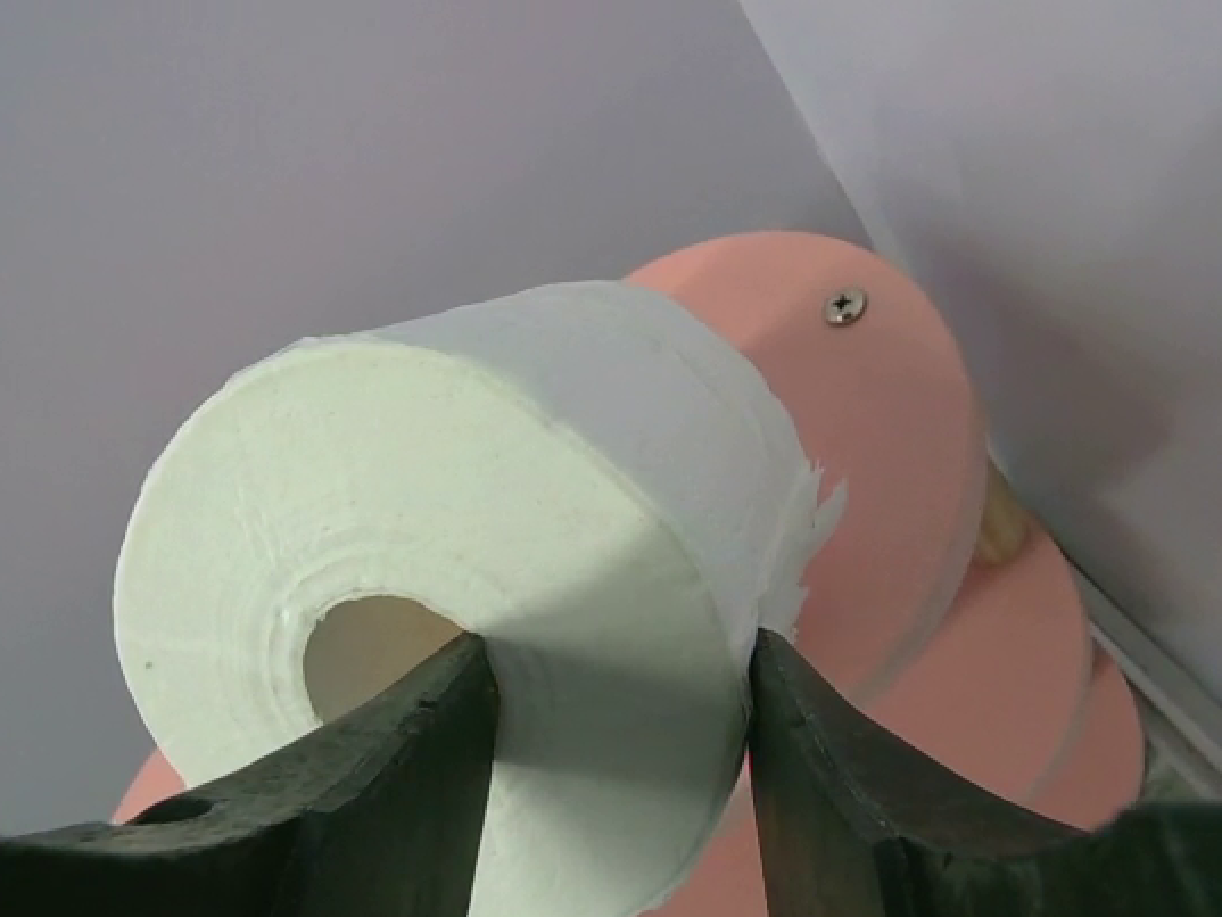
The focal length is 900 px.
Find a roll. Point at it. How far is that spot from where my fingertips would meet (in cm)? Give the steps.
Where the fingertips would meet: at (620, 652), depth ≈ 14.9 cm
Roll: at (551, 472), depth ≈ 12.3 cm
Forward = object depth - fingertip depth = 12.3 - 14.9 = -2.6 cm
Right of the fingertips ≈ -0.8 cm
Down from the fingertips ≈ -2.8 cm
Distance = sqrt(forward^2 + right^2 + down^2) = sqrt((-2.6)^2 + (-0.8)^2 + (-2.8)^2) = 3.9 cm
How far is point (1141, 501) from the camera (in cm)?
35.5
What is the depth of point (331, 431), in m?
0.128
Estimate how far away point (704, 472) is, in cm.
14.2
